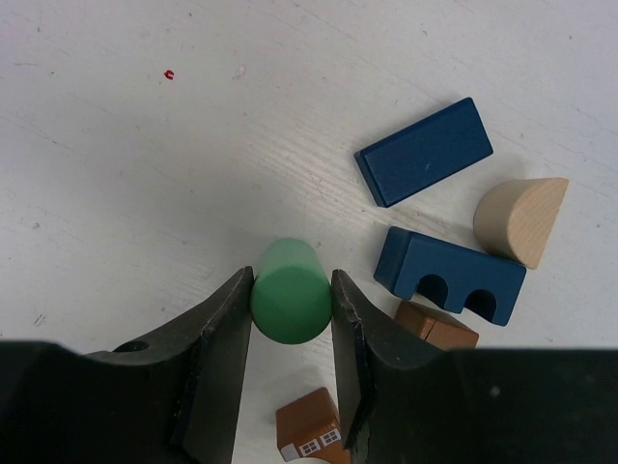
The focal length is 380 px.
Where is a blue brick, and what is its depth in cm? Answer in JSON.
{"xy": [423, 151], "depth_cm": 17.5}
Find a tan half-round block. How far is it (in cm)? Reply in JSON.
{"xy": [521, 220], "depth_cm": 17.0}
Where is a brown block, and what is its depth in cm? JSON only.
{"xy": [435, 325], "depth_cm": 16.9}
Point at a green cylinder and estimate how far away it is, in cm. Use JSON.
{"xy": [290, 302], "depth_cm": 13.1}
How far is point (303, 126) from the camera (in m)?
0.18
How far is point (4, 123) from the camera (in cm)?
16.8
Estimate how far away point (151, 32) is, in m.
0.17
